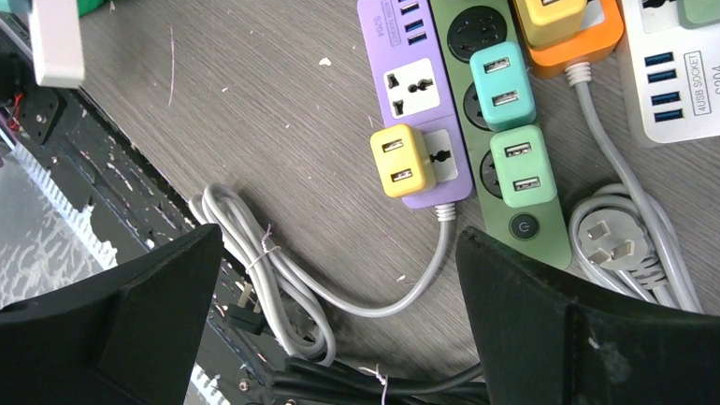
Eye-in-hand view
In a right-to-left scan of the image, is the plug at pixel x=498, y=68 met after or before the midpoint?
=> before
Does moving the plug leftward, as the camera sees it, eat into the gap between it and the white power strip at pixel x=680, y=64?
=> no
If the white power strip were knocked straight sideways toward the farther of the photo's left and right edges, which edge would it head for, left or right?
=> left
